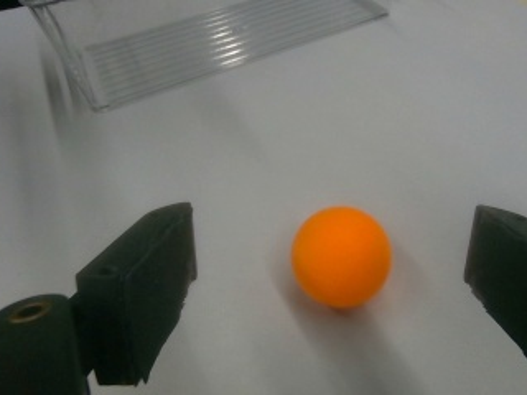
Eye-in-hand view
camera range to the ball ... 130 mm
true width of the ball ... 38 mm
